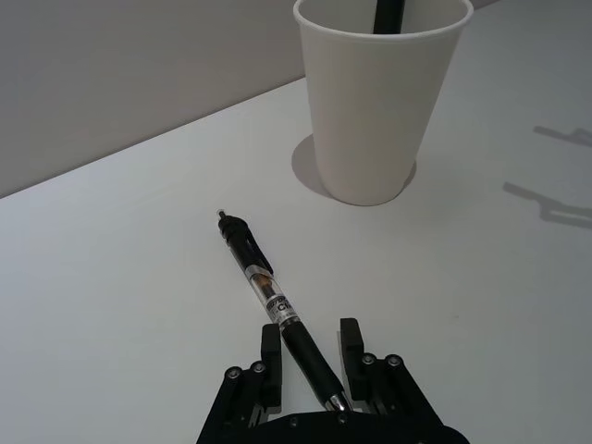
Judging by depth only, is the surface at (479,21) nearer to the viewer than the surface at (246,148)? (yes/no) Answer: no
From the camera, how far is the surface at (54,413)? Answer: about 14.1cm
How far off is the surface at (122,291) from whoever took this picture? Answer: about 18.5cm
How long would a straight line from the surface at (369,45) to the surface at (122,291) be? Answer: about 16.7cm
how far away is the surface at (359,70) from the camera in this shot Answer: about 16.7cm
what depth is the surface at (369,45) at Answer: about 15.7cm
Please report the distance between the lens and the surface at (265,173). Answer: about 26.2cm
